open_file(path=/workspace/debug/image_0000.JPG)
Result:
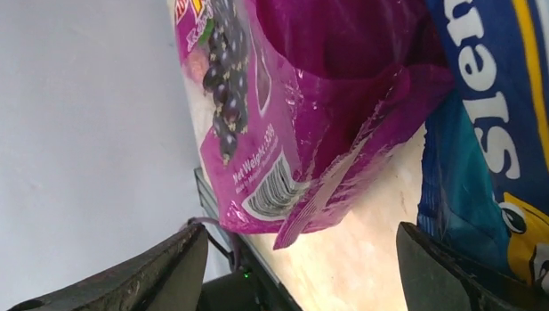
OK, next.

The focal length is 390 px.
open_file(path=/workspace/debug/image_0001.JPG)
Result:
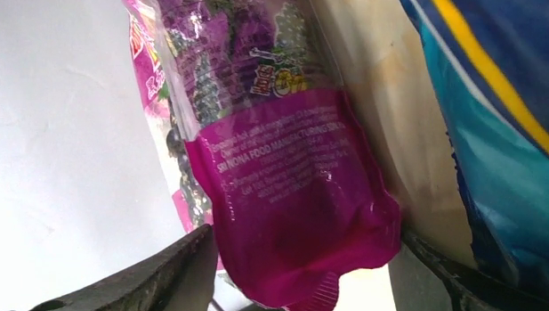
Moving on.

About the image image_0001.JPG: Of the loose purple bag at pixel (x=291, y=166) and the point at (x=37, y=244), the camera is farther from the point at (x=37, y=244).
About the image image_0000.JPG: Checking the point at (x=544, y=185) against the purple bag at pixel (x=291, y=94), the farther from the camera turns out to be the purple bag at pixel (x=291, y=94).
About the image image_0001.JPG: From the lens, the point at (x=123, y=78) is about 58.3 cm away.
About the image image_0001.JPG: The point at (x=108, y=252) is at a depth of 63.4 cm.
